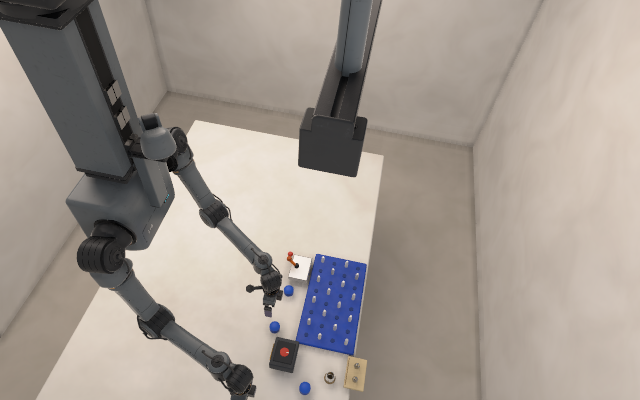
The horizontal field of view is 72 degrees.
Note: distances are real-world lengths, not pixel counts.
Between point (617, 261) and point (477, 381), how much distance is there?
1.422 metres

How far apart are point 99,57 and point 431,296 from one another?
8.555 feet

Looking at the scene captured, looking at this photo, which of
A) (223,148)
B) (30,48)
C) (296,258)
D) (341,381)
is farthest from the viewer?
(223,148)

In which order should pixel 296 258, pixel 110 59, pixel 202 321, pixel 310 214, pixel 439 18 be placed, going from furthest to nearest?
pixel 439 18, pixel 310 214, pixel 296 258, pixel 202 321, pixel 110 59

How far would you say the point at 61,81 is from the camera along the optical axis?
1.016 m

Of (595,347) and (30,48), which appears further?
(595,347)

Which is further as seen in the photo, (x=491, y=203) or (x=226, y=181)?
(x=491, y=203)

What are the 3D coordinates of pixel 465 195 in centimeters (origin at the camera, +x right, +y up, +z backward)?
(121.9, 3.8, -366.2)

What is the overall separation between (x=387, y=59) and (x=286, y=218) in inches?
69.07

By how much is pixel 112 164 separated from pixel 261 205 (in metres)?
1.350

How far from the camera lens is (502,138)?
10.612 feet

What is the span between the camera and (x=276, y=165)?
2.751m

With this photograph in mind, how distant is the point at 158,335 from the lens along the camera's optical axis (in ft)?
4.799

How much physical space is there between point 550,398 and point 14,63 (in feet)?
10.324

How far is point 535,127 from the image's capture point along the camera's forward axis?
8.704 ft

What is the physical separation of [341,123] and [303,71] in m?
3.469

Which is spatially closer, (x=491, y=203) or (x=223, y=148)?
(x=223, y=148)

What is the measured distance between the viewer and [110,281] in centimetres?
129.0

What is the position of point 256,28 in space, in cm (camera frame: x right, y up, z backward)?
(-51.2, 138.3, -352.6)

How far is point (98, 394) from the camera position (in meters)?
1.863

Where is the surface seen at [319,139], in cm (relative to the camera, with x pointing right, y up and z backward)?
(-0.1, 6.5, -46.7)

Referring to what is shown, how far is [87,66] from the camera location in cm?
100.8

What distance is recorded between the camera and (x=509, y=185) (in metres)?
2.898
